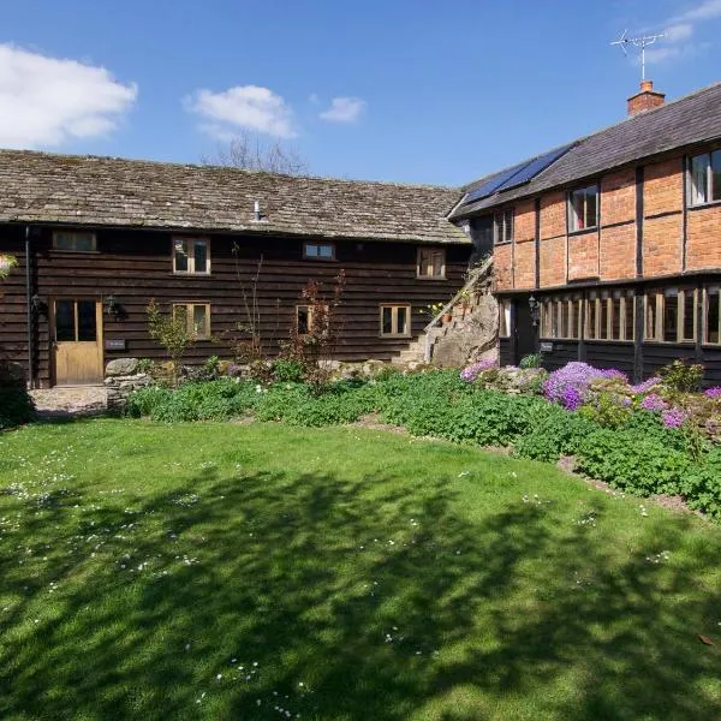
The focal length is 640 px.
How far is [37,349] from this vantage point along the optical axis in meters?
19.3

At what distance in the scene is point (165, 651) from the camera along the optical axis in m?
4.34

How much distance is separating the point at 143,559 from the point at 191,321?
15749 millimetres

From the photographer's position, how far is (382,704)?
382 centimetres

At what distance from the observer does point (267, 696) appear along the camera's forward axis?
3865mm

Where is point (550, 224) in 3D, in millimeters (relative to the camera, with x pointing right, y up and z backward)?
(5624, 4027, -18781)

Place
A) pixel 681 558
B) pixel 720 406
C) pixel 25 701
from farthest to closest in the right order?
pixel 720 406 → pixel 681 558 → pixel 25 701

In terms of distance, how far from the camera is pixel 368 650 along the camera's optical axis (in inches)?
173

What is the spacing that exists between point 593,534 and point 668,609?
1.49 m

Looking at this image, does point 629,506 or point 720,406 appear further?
point 720,406

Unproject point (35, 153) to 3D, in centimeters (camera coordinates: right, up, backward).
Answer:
(-1109, 707, -2170)

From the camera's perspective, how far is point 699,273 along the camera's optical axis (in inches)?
541

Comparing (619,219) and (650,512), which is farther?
(619,219)

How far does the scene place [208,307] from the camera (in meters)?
21.1

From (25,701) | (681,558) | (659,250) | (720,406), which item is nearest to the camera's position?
(25,701)

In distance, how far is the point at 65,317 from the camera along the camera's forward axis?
1972 centimetres

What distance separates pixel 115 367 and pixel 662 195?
1404 centimetres

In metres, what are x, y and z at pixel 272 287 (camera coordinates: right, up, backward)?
(-3.02, 2.49, -21.75)

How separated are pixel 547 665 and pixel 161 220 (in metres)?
18.5

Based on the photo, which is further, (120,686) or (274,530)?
(274,530)

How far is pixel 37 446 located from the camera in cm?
1052

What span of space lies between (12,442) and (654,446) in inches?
396

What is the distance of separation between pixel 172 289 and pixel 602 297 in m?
13.1
